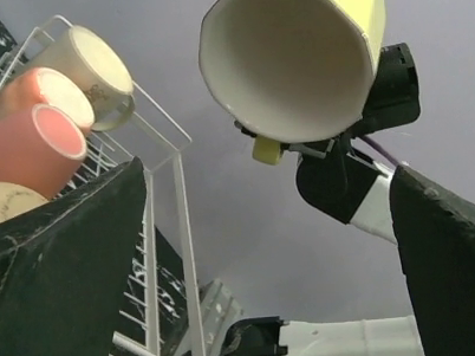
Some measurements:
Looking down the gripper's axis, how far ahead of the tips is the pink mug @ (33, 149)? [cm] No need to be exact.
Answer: 12 cm
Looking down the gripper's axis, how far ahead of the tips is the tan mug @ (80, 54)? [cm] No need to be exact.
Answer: 29 cm
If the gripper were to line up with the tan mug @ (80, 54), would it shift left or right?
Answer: left
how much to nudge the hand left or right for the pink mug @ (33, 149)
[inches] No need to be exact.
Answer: left by 7 in
